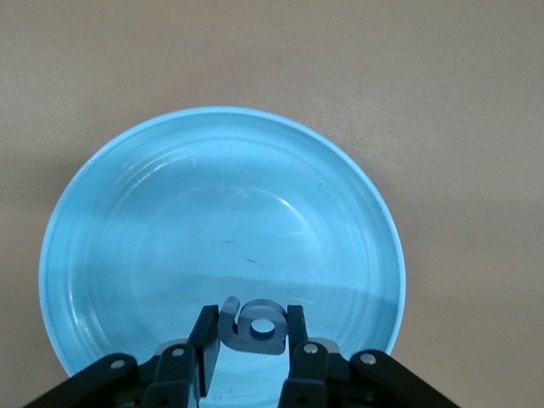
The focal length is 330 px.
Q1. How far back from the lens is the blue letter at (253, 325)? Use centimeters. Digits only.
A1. 15.3

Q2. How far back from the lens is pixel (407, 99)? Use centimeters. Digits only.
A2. 18.8

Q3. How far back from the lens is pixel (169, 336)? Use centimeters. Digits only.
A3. 19.7

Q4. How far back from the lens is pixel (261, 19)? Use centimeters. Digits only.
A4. 18.1

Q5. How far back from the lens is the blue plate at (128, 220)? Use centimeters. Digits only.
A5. 18.5

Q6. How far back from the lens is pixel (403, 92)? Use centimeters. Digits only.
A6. 18.8

